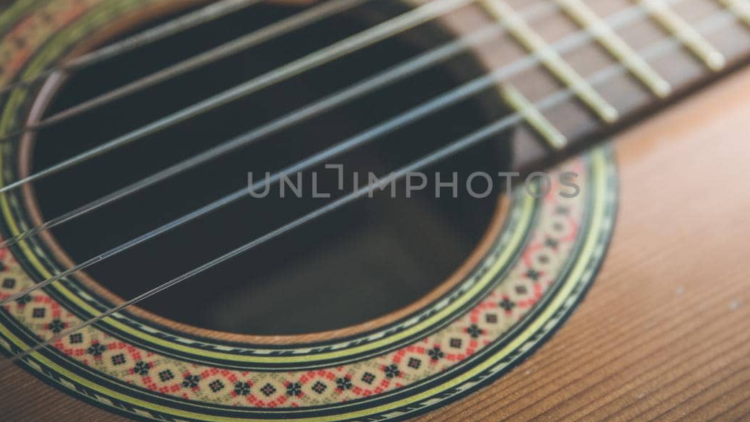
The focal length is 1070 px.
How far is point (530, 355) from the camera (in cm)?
16.3
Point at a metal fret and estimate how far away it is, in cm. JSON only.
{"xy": [515, 25], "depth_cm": 18.9}
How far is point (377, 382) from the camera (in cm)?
16.0
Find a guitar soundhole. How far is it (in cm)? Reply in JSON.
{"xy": [311, 254], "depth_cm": 21.7}
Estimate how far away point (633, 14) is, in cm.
18.9
